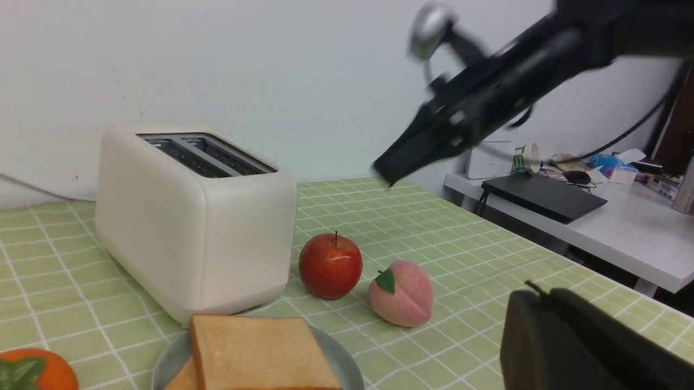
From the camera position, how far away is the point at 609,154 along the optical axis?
2006 mm

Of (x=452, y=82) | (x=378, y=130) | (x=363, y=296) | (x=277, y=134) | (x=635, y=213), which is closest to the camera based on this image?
(x=452, y=82)

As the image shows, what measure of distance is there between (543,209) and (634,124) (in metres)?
1.201

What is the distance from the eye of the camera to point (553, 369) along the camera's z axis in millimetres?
85

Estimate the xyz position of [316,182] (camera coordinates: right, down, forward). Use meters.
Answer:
(-0.071, -0.040, 1.028)

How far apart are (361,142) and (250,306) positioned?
0.610 m

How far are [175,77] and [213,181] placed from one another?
15.28 inches

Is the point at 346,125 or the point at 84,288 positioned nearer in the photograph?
the point at 84,288

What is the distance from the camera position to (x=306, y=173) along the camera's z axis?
102.1 cm

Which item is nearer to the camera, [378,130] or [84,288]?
[84,288]

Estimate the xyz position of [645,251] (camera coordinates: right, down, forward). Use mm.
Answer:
(640, 109, 1067)

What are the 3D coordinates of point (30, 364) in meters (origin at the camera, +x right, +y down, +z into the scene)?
(-0.221, 0.113, 0.339)

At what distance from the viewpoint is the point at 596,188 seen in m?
1.556

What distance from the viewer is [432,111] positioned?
410mm

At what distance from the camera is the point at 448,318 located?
2.074 ft

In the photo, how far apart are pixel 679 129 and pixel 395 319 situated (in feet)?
7.042

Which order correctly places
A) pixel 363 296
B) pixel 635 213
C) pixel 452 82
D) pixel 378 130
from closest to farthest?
pixel 452 82 → pixel 363 296 → pixel 378 130 → pixel 635 213

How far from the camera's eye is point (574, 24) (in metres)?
0.389

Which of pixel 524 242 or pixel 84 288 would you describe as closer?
pixel 84 288

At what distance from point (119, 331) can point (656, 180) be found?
1.997 meters

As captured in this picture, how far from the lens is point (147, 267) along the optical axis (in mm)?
514

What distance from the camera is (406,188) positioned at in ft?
3.651

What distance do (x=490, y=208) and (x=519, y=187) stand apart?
0.116m
